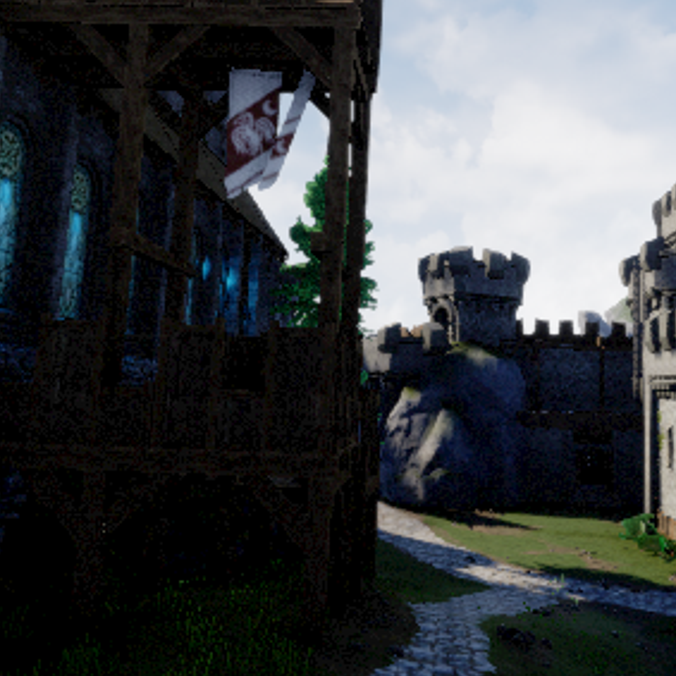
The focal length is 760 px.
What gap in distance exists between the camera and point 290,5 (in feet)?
45.2

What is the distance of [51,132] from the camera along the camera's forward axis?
17.5 m

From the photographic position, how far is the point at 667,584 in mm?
30155

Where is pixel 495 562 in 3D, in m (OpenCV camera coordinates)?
(6.99, 9.68, 33.72)

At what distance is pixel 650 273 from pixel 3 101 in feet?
145

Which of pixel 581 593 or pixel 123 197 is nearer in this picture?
pixel 123 197

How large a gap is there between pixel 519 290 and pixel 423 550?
26.7 m

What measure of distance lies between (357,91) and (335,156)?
2.74 m

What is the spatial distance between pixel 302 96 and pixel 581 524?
3356 centimetres

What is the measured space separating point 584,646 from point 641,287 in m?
39.9

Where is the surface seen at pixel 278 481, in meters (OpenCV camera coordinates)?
(-1.36, 3.44, 19.44)

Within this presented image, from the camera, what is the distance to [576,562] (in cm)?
3383

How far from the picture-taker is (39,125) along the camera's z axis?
17.1m

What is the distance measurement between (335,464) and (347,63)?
23.3 ft

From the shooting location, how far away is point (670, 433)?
3946cm

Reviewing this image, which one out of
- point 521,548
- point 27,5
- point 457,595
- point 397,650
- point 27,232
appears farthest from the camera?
point 521,548

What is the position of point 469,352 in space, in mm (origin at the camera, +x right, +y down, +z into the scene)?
(9490, 946, 53908)

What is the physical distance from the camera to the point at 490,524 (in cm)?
4268

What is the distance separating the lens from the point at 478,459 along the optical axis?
49038 mm

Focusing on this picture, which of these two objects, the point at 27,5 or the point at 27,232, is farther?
the point at 27,232

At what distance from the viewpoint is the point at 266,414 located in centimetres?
1334

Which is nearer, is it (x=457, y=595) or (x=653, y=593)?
(x=457, y=595)

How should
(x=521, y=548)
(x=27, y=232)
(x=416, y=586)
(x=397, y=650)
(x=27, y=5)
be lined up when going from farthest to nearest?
(x=521, y=548)
(x=416, y=586)
(x=27, y=232)
(x=27, y=5)
(x=397, y=650)
